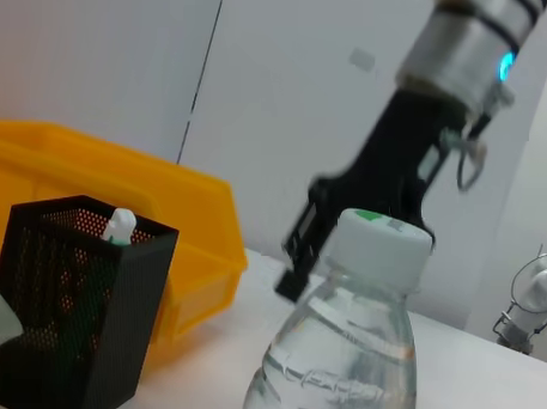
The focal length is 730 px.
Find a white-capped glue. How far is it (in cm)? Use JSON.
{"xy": [121, 226], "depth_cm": 40.6}
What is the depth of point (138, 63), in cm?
77.8
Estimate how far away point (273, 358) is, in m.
0.249
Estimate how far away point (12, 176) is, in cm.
50.6
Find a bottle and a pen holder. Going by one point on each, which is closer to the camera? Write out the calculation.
Bottle: pixel (334, 382), depth: about 23.0 cm
Pen holder: pixel (84, 294), depth: about 38.7 cm
Comparison: 23.0 < 38.7
Closer to the camera: bottle
